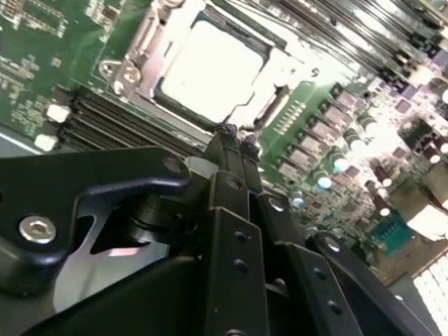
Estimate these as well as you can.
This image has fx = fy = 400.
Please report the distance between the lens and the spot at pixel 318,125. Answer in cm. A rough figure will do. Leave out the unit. 22
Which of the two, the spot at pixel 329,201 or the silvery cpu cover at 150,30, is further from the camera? spot at pixel 329,201
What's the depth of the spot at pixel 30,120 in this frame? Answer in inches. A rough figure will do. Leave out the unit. 9
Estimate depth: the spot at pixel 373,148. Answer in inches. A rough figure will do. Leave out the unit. 9
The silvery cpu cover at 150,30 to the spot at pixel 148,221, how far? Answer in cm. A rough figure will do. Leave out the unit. 12
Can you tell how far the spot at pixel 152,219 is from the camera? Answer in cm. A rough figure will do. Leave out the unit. 11
